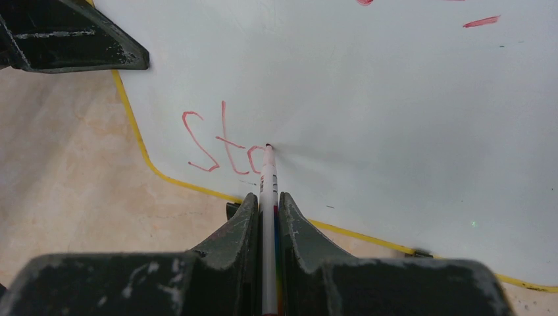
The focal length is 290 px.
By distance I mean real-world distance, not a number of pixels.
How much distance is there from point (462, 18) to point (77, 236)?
0.367 metres

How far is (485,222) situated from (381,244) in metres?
0.076

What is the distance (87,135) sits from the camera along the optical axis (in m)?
0.322

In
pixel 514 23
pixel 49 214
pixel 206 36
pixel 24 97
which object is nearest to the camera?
pixel 514 23

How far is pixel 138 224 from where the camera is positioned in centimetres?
28.9

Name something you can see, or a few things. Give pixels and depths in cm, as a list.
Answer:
- marker (268, 172): 16.3 cm

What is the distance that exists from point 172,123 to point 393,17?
169mm

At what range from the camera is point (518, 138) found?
14.4cm

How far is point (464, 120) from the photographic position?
0.147 m

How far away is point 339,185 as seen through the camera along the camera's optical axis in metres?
0.206

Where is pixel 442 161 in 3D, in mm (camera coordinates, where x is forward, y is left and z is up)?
(166, -96, -1)

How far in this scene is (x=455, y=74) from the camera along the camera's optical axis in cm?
13.5

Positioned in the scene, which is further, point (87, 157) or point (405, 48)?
point (87, 157)

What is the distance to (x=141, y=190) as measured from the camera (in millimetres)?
297

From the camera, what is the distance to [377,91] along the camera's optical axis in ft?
0.500

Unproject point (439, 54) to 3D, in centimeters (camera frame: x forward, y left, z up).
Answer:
(13.2, -7.5, 4.9)

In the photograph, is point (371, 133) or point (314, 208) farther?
point (314, 208)

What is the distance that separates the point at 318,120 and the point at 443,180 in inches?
3.35
